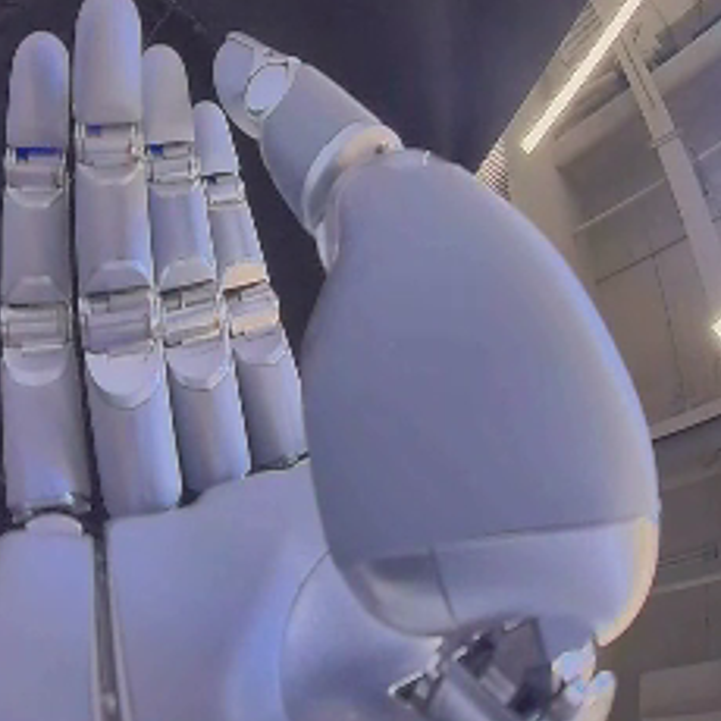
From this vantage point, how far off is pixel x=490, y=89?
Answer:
Approximately 105.7 cm.
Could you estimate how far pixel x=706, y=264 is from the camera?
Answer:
Approximately 166.1 cm.
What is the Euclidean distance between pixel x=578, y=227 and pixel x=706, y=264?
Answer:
Approximately 100.3 cm.
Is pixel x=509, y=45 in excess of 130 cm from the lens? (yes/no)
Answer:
No.
